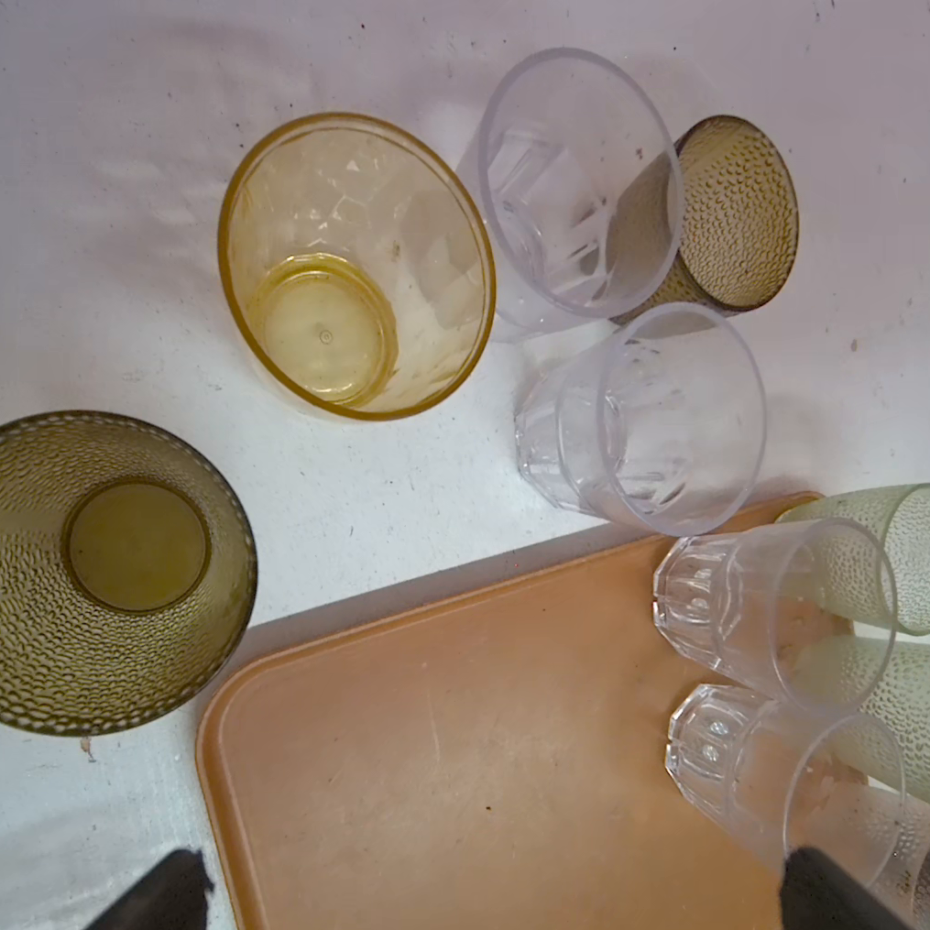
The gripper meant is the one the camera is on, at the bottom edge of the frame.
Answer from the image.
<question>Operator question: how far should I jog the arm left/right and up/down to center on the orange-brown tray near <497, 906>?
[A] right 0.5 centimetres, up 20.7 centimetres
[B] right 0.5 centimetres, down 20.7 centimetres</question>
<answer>[B] right 0.5 centimetres, down 20.7 centimetres</answer>
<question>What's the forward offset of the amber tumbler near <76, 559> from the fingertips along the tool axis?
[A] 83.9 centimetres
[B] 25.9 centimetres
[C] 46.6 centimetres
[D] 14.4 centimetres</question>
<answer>[D] 14.4 centimetres</answer>
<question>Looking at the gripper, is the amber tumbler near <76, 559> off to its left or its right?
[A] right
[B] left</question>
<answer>[B] left</answer>
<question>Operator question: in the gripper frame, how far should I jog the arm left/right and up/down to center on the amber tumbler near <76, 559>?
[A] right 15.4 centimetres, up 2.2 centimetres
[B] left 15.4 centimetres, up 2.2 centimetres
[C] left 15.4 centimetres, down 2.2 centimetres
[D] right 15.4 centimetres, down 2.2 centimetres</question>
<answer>[C] left 15.4 centimetres, down 2.2 centimetres</answer>
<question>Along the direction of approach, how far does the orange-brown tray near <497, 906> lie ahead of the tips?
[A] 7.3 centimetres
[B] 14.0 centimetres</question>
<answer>[B] 14.0 centimetres</answer>
